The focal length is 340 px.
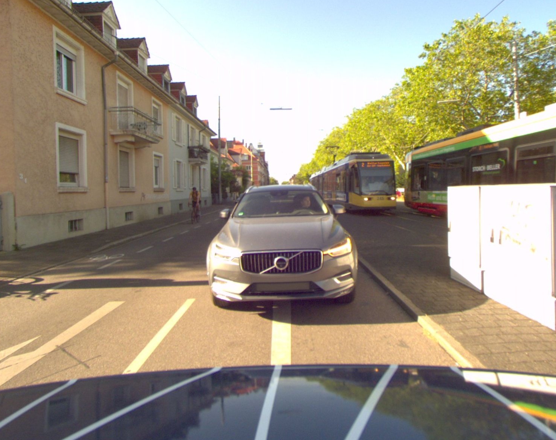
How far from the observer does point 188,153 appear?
26253mm

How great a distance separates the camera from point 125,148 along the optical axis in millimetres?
15816

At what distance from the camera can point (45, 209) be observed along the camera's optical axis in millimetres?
10520

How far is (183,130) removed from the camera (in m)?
24.7

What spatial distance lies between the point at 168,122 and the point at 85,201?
10.6 m

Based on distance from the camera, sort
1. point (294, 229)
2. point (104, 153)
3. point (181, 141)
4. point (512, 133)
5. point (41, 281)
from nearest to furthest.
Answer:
point (294, 229)
point (41, 281)
point (512, 133)
point (104, 153)
point (181, 141)

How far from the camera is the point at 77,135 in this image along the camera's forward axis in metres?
12.0

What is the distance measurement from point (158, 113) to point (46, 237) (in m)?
12.1

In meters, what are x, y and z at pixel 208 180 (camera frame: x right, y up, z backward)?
(-6.84, 3.87, -32.97)

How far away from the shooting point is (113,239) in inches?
482

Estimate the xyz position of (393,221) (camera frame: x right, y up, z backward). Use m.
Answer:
(5.16, -0.02, -15.33)

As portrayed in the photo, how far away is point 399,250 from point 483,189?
5.26 meters

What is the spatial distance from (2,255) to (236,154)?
70936mm

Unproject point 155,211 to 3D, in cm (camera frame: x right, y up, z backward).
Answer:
(-698, 52, -1946)

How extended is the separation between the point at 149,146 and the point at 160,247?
25.4ft

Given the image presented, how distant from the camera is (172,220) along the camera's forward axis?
64.5 feet

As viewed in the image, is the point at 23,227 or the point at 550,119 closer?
the point at 550,119

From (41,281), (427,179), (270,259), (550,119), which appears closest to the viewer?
(270,259)

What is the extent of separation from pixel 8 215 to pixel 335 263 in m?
9.39

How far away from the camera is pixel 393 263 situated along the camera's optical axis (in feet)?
23.1

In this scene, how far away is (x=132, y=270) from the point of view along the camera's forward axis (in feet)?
25.7

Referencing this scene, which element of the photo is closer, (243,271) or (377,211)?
(243,271)

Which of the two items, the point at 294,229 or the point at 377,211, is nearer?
the point at 294,229
